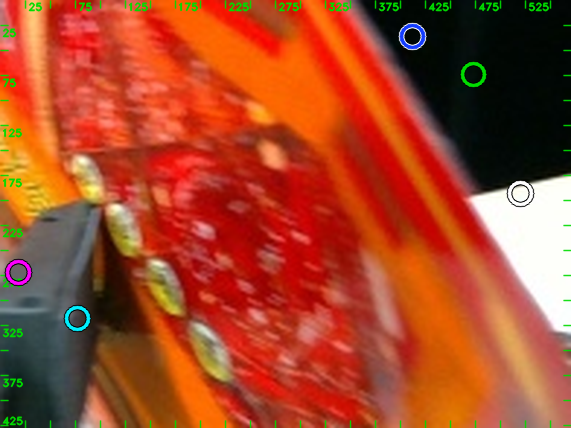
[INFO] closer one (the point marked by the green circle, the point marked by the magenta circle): The point marked by the magenta circle.
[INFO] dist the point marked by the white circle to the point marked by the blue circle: 30.4 inches.
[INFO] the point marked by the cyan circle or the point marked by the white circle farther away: The point marked by the white circle.
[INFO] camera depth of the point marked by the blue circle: 49.8 inches.
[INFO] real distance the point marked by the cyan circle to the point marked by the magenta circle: 0.4 inches.
